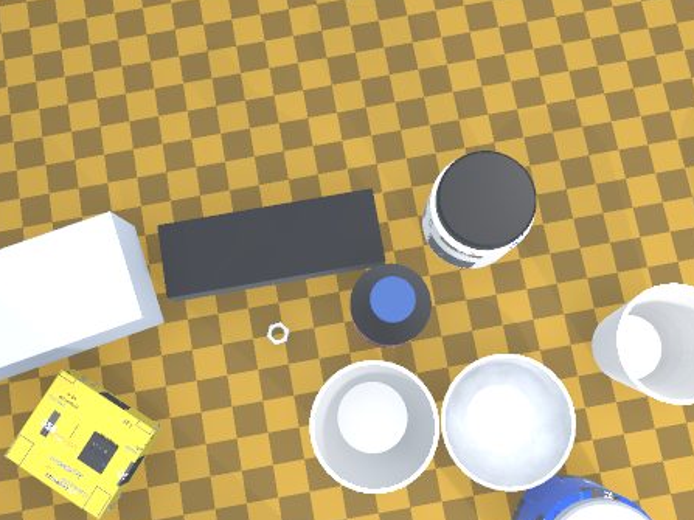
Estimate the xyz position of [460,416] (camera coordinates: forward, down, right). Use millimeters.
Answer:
(622, 123, 89)

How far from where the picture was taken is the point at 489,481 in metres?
0.590

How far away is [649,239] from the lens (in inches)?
25.46

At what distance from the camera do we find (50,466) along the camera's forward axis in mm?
603

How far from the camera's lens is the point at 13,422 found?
636 mm

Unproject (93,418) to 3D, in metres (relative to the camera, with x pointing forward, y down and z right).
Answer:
(0.607, 0.122, -0.195)

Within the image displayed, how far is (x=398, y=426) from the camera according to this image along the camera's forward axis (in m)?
0.626

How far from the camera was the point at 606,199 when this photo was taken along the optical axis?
2.139 ft

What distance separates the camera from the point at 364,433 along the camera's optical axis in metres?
0.626

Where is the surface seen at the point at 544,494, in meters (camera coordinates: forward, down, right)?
(0.576, 0.170, 0.143)

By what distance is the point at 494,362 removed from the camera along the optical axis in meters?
0.610

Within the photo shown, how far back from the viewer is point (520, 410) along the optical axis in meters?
0.626
